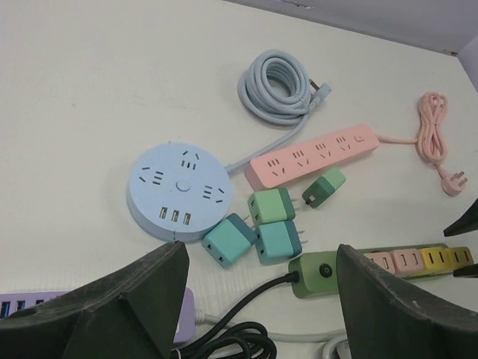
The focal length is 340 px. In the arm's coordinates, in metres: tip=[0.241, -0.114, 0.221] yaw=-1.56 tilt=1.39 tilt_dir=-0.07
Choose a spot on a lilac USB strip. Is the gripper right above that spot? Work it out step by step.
Lilac USB strip: pixel (4, 303)
Where the gripper would land: (179, 323)
Error right in the image ≈ -0.136 m
Error up in the image ≈ -0.001 m
Image right, in the arm's axes = (cos(yaw), sin(yaw)) = (cos(-1.56), sin(-1.56)) = (0.011, -1.000)
Image up, in the arm's axes = (-sin(yaw), cos(yaw)) = (1.000, 0.011)
Move = error right * image right + error up * image up = -0.136 * (0.011, -1.000) + (-0.001) * (1.000, 0.011) = (-0.002, 0.136) m
Goal = tip + move = (0.241, -0.114) + (-0.002, 0.136) = (0.239, 0.022) m
Distance to move = sqrt((-0.002)^2 + 0.136^2) = 0.136 m
Lined up (within 0.02 m)? 0.136 >= 0.02, so no
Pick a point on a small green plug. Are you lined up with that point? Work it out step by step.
Small green plug: pixel (324, 186)
Where the gripper would land: (179, 323)
Error right in the image ≈ 0.148 m
Error up in the image ≈ 0.168 m
Image right, in the arm's axes = (cos(yaw), sin(yaw)) = (cos(-1.56), sin(-1.56)) = (0.011, -1.000)
Image up, in the arm's axes = (-sin(yaw), cos(yaw)) = (1.000, 0.011)
Move = error right * image right + error up * image up = 0.148 * (0.011, -1.000) + 0.168 * (1.000, 0.011) = (0.170, -0.146) m
Goal = tip + move = (0.241, -0.114) + (0.170, -0.146) = (0.411, -0.260) m
Distance to move = sqrt(0.170^2 + (-0.146)^2) = 0.224 m
Lined up (within 0.02 m)? 0.224 >= 0.02, so no
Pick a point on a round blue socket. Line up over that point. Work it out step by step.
Round blue socket: pixel (179, 191)
Where the gripper would land: (179, 323)
Error right in the image ≈ -0.022 m
Error up in the image ≈ 0.127 m
Image right, in the arm's axes = (cos(yaw), sin(yaw)) = (cos(-1.56), sin(-1.56)) = (0.011, -1.000)
Image up, in the arm's axes = (-sin(yaw), cos(yaw)) = (1.000, 0.011)
Move = error right * image right + error up * image up = -0.022 * (0.011, -1.000) + 0.127 * (1.000, 0.011) = (0.127, 0.023) m
Goal = tip + move = (0.241, -0.114) + (0.127, 0.023) = (0.368, -0.091) m
Distance to move = sqrt(0.127^2 + 0.023^2) = 0.129 m
Lined up before moving (within 0.02 m)? 0.129 >= 0.02, so no
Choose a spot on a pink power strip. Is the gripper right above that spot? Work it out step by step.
Pink power strip: pixel (268, 171)
Where the gripper would land: (179, 323)
Error right in the image ≈ 0.079 m
Error up in the image ≈ 0.181 m
Image right, in the arm's axes = (cos(yaw), sin(yaw)) = (cos(-1.56), sin(-1.56)) = (0.011, -1.000)
Image up, in the arm's axes = (-sin(yaw), cos(yaw)) = (1.000, 0.011)
Move = error right * image right + error up * image up = 0.079 * (0.011, -1.000) + 0.181 * (1.000, 0.011) = (0.182, -0.077) m
Goal = tip + move = (0.241, -0.114) + (0.182, -0.077) = (0.423, -0.191) m
Distance to move = sqrt(0.182^2 + (-0.077)^2) = 0.198 m
Lined up (within 0.02 m)? 0.198 >= 0.02, so no
